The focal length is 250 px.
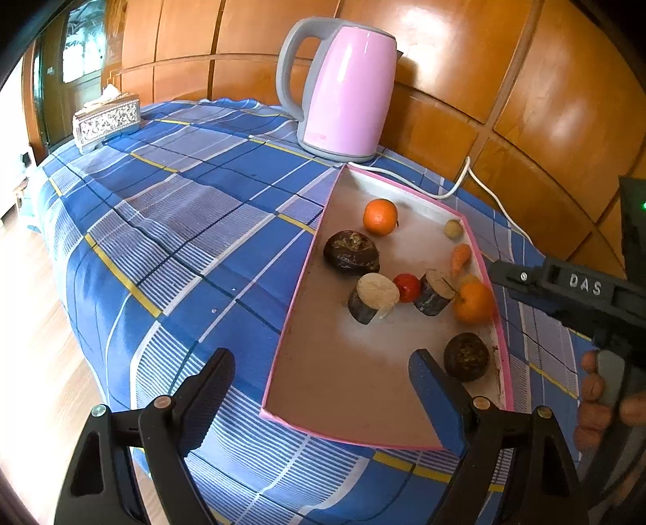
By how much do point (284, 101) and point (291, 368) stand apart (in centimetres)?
36.9

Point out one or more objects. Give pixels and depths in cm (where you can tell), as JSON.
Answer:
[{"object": "pink-rimmed tray", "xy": [323, 337], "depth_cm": 17.2}, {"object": "pink kettle", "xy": [343, 89], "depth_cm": 28.1}, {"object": "small red fruit", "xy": [407, 288], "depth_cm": 19.3}, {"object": "carrot", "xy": [461, 259], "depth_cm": 25.6}, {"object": "patterned tissue box", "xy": [107, 121]}, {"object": "dark round fruit", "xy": [351, 253], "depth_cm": 19.6}]

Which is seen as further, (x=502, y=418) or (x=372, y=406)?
(x=372, y=406)

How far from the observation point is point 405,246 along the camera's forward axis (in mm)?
261

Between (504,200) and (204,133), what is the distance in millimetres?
650

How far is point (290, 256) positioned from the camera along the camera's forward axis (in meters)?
0.22

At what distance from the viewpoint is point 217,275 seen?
186 mm

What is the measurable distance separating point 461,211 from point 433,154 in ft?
0.54

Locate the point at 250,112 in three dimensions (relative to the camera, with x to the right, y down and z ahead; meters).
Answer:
(-0.172, -0.409, 0.486)

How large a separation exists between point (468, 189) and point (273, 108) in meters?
0.51

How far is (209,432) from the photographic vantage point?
4.91 inches

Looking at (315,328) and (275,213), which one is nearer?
(315,328)

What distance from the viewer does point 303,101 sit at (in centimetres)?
32.1

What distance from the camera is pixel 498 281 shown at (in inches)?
5.99

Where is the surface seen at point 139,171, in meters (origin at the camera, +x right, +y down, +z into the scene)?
(-0.270, -0.162, 0.270)

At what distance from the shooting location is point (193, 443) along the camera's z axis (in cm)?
6.0

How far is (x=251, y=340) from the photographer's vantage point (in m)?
0.16

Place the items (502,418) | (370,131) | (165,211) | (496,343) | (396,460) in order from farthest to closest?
(370,131) → (165,211) → (496,343) → (396,460) → (502,418)
